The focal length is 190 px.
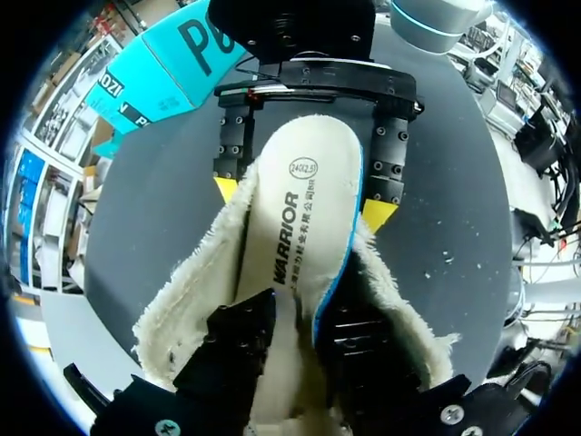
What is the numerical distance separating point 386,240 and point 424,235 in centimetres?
3.5

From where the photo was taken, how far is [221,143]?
0.383 feet

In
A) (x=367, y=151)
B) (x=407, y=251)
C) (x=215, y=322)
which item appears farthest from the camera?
(x=367, y=151)

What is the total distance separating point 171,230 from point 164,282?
52 millimetres

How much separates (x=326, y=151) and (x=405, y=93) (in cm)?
5.9

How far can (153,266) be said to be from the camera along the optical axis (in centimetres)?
15.6

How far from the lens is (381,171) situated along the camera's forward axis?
0.10 metres

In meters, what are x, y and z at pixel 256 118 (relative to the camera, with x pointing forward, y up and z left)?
(0.181, 0.112, 0.042)

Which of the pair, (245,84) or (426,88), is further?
(426,88)

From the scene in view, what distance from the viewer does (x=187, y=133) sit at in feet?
0.64

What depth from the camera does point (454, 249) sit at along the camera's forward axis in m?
0.12

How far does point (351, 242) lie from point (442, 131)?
0.19 m

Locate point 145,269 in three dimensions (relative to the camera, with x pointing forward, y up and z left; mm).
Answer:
(157, -50, 163)

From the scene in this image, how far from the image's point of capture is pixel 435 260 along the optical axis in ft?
0.40

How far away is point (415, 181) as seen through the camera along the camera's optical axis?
14.0 centimetres

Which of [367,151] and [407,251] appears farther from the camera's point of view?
[367,151]

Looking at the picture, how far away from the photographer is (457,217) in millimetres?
126

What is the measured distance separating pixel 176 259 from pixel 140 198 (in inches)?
4.37

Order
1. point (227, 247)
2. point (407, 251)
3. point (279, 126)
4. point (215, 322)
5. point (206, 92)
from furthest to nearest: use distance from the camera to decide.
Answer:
1. point (206, 92)
2. point (279, 126)
3. point (407, 251)
4. point (227, 247)
5. point (215, 322)

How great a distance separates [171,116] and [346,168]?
11.24 inches

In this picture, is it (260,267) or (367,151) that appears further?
(367,151)

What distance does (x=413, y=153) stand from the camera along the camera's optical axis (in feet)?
0.48

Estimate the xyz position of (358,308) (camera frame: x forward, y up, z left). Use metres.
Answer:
(0.077, -0.038, -0.028)
